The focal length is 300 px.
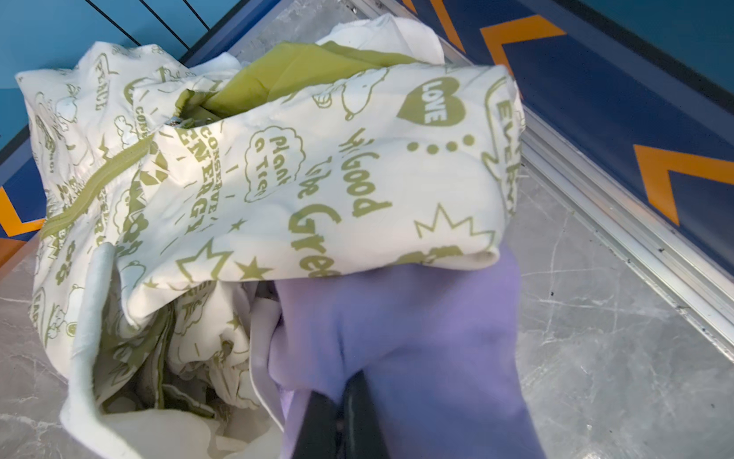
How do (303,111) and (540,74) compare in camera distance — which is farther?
(540,74)

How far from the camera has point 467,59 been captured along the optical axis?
0.346m

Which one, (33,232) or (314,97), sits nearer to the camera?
(314,97)

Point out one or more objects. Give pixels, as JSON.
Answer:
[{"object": "cloth", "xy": [431, 354]}]

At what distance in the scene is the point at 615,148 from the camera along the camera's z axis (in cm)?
27.3

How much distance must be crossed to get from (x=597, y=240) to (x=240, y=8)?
45.2cm

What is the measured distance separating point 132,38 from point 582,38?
43.8 centimetres

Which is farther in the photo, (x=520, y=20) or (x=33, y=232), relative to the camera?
(x=33, y=232)

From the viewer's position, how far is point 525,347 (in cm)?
24.5

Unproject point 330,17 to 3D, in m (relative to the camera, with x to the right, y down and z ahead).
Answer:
(-0.044, -0.237, 0.336)

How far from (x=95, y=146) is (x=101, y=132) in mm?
12

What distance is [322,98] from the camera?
0.136 m

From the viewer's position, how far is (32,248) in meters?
0.368

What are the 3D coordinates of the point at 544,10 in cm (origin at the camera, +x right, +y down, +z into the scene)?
(13.5, -15.9, 23.2)

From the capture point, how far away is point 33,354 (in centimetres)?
33.2

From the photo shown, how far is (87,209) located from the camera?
22.2cm

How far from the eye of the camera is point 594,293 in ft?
0.798

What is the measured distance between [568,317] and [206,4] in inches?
18.78
